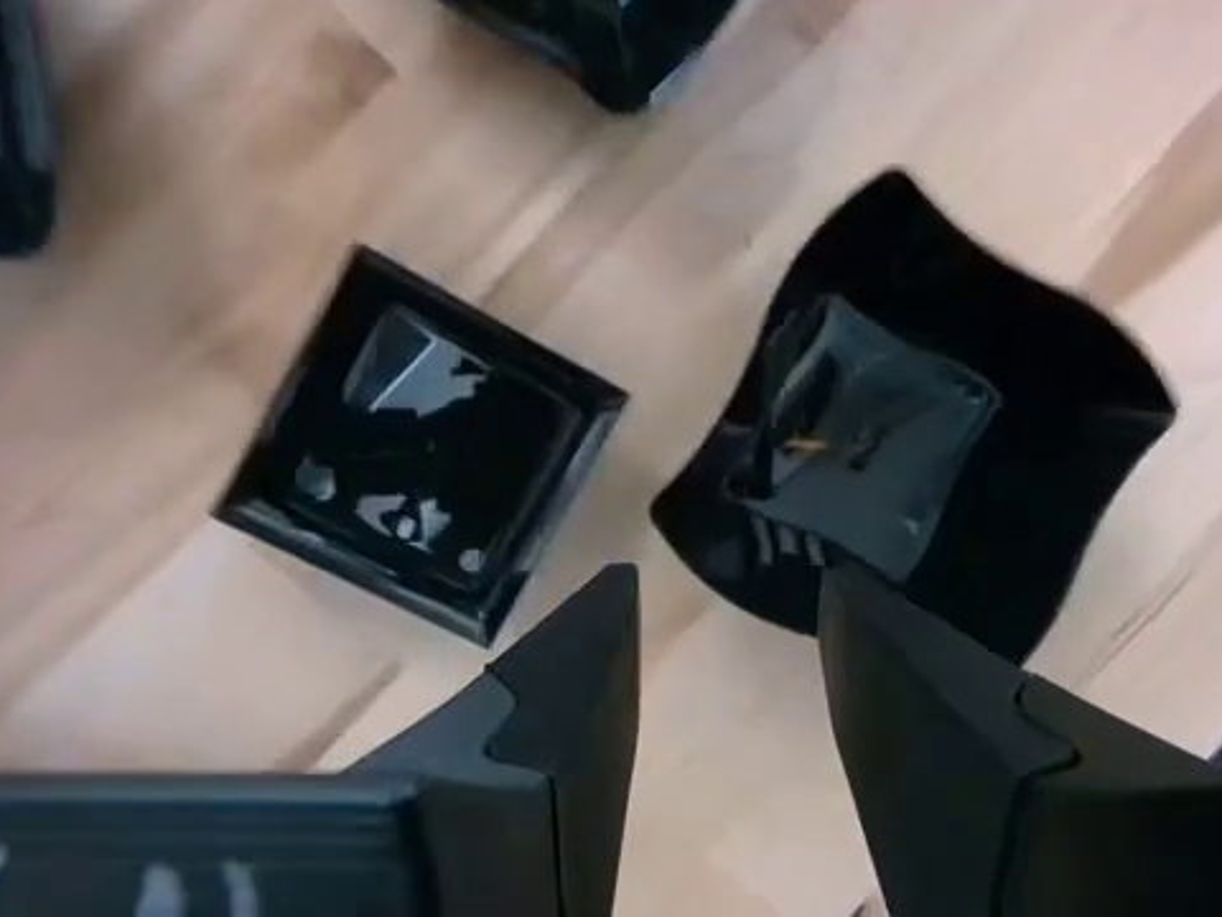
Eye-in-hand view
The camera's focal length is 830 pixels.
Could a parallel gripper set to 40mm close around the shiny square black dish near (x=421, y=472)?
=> no
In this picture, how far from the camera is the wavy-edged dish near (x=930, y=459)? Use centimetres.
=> 18cm
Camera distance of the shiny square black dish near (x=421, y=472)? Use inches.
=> 7in
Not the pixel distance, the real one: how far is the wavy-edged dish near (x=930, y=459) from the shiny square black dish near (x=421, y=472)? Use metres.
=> 0.11m
